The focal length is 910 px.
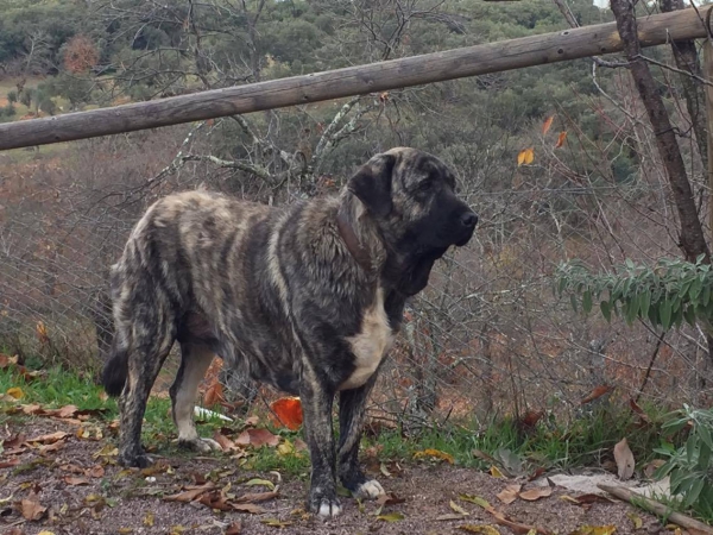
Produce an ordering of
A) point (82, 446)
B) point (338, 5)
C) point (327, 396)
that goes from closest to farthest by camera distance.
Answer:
point (327, 396), point (82, 446), point (338, 5)

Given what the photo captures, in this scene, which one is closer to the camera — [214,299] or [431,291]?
[214,299]

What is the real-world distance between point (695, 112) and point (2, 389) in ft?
17.1

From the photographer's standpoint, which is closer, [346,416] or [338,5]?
[346,416]

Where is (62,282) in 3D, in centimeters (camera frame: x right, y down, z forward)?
(-256, 13, 790)

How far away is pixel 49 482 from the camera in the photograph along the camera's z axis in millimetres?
4848

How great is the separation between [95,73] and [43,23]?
9664mm

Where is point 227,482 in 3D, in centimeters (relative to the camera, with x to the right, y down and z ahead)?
(-70, 117, 495)

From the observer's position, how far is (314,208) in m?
4.86

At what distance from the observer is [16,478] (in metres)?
4.91

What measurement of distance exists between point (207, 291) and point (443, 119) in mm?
7633

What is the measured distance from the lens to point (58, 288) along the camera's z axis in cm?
797

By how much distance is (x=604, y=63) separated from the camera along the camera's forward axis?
434 cm

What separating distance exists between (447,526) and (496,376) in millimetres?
1696

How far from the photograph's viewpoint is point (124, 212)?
30.5 feet

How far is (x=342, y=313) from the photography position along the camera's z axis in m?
4.50

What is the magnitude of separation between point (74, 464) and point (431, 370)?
2.40 meters

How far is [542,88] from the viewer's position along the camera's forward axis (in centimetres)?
1495

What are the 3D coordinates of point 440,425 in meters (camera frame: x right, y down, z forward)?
(0.53, 1.00, 5.77)

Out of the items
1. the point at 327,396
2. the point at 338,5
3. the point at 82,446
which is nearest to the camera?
the point at 327,396

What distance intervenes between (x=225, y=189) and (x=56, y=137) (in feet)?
17.0

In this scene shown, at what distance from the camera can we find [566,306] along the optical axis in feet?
19.4

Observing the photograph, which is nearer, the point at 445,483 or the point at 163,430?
the point at 445,483
